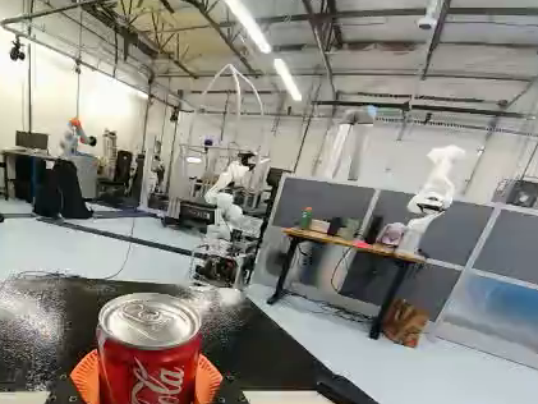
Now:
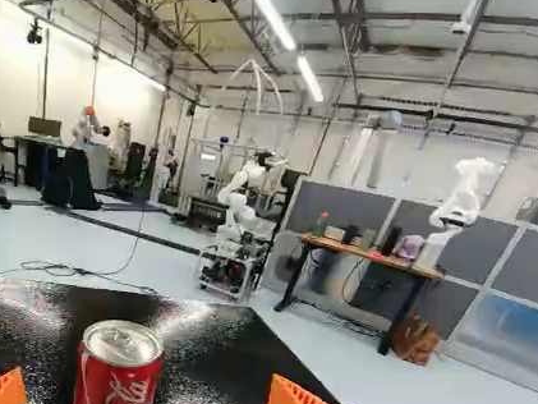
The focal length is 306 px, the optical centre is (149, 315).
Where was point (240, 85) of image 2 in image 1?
[221, 88]
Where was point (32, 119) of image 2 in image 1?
[19, 133]
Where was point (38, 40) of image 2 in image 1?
[21, 56]
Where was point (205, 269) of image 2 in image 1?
[198, 268]
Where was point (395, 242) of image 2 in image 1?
[378, 230]
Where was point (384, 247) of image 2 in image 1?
[367, 236]
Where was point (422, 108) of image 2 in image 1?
[398, 100]
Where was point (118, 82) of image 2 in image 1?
[101, 93]
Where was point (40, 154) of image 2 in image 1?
[29, 167]
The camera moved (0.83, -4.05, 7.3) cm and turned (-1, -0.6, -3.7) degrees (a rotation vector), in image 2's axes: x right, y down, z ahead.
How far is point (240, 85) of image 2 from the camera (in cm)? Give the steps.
Match in image 1: (221, 88)
Lens distortion: small
With the camera's turn undone = (221, 88) rotated by (1, 0.6, 3.7) degrees = (240, 84)
Shift in y = 84 − 85 = -1 px, too small to triangulate
Estimated depth ≈ 682.3 cm
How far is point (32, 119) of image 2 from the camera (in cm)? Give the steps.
Match in image 1: (19, 133)
Lens distortion: small
With the camera's turn undone = (19, 133) rotated by (1, 0.6, 3.7) degrees = (34, 118)
Shift in x = 34 − 32 = 2 px, too small to triangulate
Estimated depth ≈ 607.7 cm
